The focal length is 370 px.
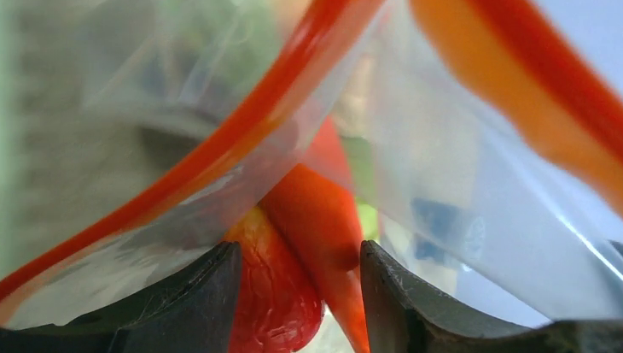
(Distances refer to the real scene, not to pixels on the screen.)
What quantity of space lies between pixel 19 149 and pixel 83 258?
5.5 centimetres

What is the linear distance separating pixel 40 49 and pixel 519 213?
1.267 feet

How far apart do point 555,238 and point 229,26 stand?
1.173 ft

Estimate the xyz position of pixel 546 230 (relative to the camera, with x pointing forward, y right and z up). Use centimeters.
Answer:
(35.8, 23.5, -5.4)

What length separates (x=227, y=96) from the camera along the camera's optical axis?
0.208 m

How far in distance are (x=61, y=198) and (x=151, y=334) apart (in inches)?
4.86

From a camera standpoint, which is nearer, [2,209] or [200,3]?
[2,209]

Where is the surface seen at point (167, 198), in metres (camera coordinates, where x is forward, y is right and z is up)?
(0.185, -0.072, -0.011)

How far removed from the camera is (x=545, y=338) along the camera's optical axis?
0.116 ft

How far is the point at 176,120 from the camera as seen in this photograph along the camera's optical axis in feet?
0.627

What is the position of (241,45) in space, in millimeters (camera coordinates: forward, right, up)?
(209, -39, 73)

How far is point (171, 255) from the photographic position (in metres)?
0.195

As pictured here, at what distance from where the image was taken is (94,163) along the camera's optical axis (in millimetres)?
167

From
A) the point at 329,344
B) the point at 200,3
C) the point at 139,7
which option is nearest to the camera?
the point at 139,7

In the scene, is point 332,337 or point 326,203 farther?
point 332,337

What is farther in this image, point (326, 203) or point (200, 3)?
point (200, 3)

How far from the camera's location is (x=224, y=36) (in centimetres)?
20.2

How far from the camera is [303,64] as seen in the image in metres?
0.221

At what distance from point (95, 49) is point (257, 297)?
0.414 feet

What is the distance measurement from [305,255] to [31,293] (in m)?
0.121

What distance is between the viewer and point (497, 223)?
0.359 meters

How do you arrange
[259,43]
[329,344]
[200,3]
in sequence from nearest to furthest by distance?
[200,3], [259,43], [329,344]

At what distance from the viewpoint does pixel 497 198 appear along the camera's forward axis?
0.356 meters
